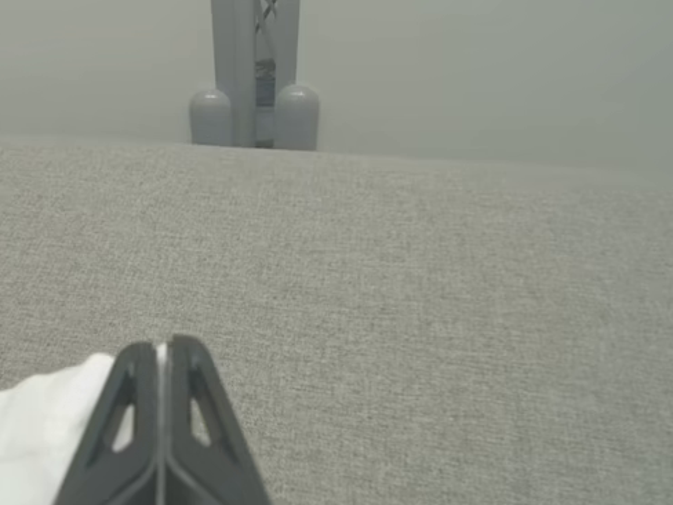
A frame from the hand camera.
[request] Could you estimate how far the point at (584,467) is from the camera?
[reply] 0.227 metres
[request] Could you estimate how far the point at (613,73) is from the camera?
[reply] 0.604 metres
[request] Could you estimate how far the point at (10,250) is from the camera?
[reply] 0.265 metres
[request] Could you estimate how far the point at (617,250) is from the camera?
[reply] 0.312 metres
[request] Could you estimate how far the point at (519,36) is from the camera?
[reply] 0.588 metres
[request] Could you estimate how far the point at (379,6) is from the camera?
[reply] 0.573 metres
